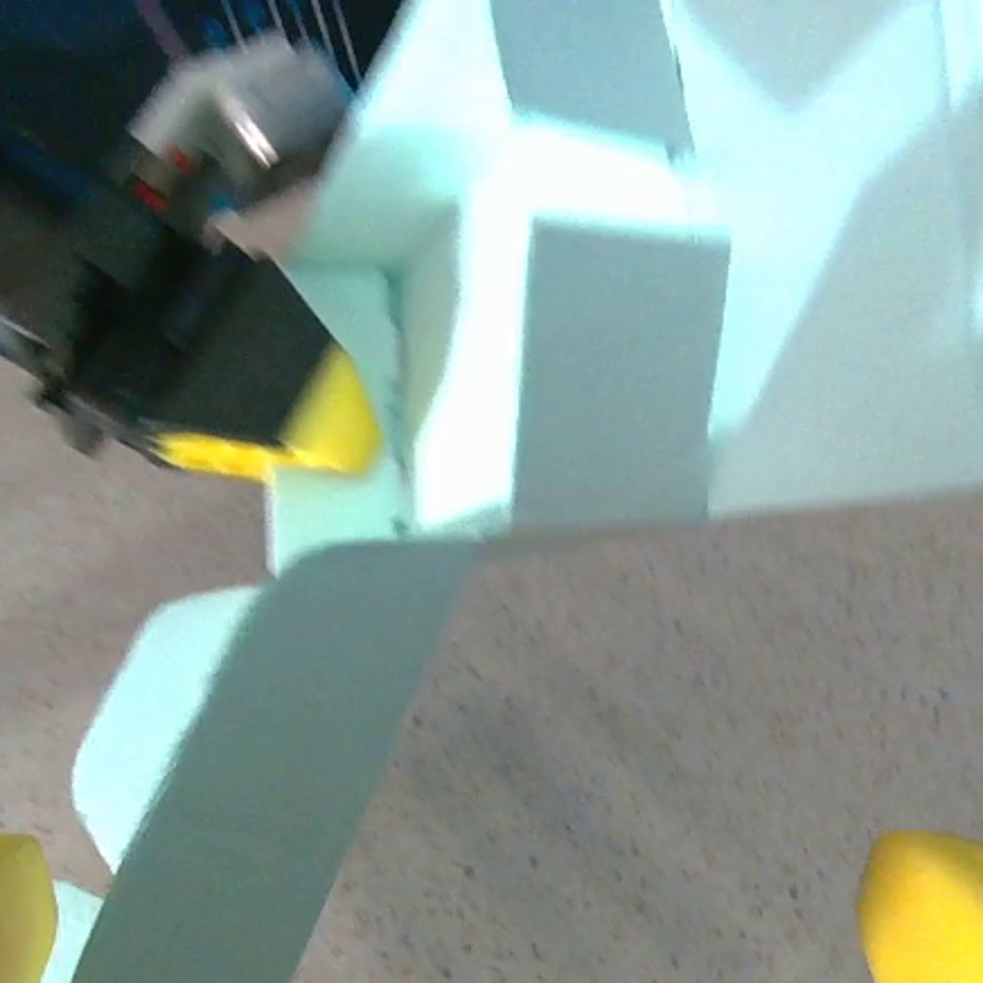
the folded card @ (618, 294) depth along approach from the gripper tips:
7 centimeters
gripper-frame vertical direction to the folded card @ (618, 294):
up
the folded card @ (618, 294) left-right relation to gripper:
right
